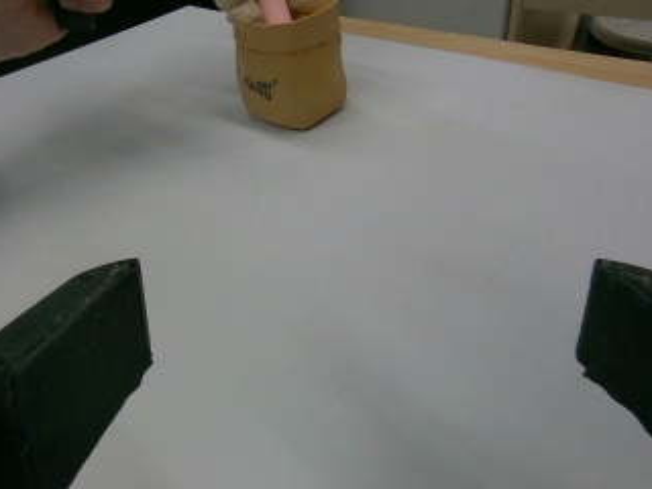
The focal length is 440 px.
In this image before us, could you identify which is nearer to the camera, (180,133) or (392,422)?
(392,422)

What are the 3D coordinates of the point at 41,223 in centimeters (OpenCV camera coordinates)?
(-18.5, -1.4, 28.4)

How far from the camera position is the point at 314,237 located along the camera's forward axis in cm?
24.2

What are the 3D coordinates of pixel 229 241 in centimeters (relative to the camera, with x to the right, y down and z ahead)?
(-5.4, -0.2, 24.8)

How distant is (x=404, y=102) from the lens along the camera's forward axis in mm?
343

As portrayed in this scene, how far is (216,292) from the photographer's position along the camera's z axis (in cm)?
22.1

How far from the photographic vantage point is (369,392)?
0.172 m

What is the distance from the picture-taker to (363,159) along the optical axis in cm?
29.1

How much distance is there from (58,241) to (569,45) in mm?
2027

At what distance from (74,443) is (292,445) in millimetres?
106

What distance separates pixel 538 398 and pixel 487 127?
0.198 meters

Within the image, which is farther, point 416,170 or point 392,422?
point 416,170

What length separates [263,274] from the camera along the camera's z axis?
0.226m

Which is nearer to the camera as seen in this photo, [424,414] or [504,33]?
[424,414]

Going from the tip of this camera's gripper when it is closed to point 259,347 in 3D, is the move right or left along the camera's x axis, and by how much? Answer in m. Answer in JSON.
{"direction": "left", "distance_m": 0.037}

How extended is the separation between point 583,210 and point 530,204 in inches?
1.00

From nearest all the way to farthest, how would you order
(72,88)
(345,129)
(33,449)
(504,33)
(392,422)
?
(33,449), (392,422), (345,129), (72,88), (504,33)

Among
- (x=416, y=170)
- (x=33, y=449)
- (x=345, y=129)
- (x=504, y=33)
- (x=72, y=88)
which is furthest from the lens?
(x=504, y=33)

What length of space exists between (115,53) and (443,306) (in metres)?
0.515

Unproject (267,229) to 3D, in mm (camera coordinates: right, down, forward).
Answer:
(-33, -9, 252)

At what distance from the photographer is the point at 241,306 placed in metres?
0.212

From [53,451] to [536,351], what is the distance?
0.167 m

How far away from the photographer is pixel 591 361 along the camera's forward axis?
8.4 cm

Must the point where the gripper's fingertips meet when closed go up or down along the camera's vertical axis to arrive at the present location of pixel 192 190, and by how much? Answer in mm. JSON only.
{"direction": "up", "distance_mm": 42}

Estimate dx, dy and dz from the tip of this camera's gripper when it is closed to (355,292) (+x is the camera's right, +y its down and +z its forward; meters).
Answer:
(0.006, 0.016, 0.097)

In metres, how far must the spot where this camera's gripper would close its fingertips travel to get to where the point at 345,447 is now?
0.080

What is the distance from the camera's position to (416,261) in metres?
0.219
